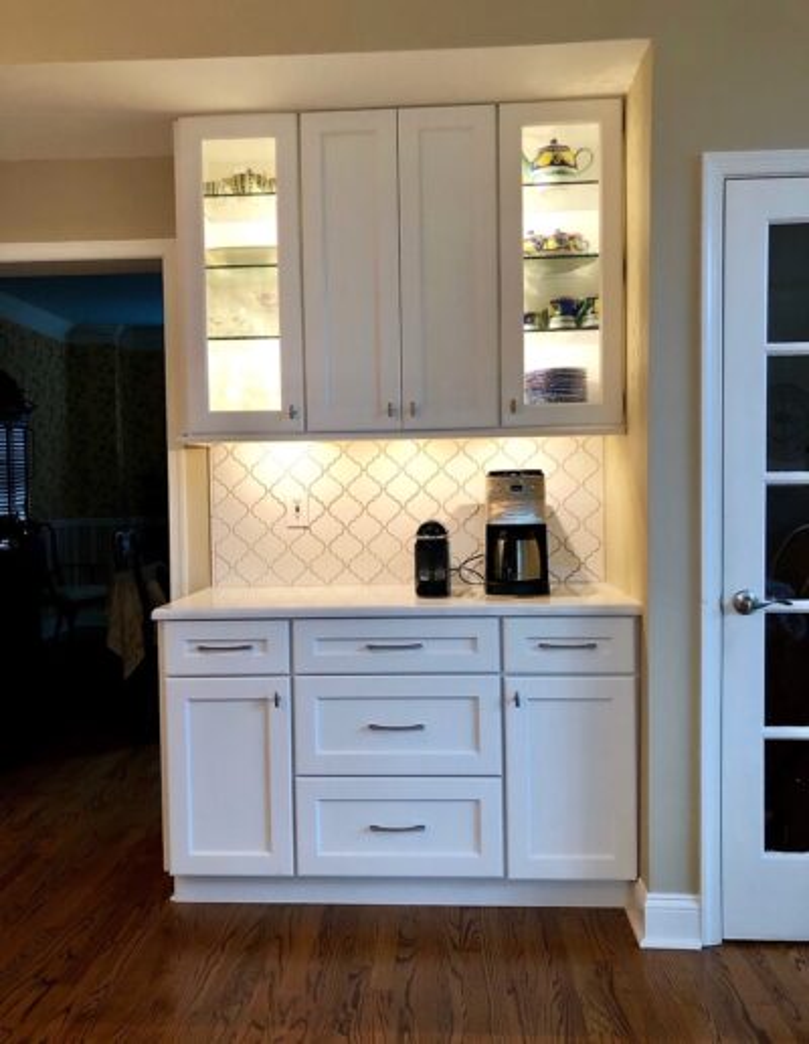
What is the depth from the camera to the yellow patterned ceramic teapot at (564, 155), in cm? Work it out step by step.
Edges: (527, 161), (592, 161)
True span across the view ≈ 21.1 cm
Span in the image = 592 - 527 = 65 px
Focal length ≈ 800 px
Distance = focal length · true span / span in the image = 800 · 21.1 / 65 = 259.7 cm
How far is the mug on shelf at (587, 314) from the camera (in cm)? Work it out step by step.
Edges: (588, 296), (588, 329)
True span across the view ≈ 10.7 cm
Span in the image = 329 - 296 = 33 px
Distance = focal length · true span / span in the image = 800 · 10.7 / 33 = 259.4 cm
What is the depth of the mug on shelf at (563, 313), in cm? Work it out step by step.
Edges: (563, 297), (563, 330)
True span across the view ≈ 10.8 cm
Span in the image = 330 - 297 = 33 px
Distance = focal length · true span / span in the image = 800 · 10.8 / 33 = 261.8 cm
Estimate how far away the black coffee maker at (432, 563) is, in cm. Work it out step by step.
Edges: (432, 519), (432, 597)
True span across the view ≈ 25.9 cm
Span in the image = 597 - 519 = 78 px
Distance = focal length · true span / span in the image = 800 · 25.9 / 78 = 265.6 cm
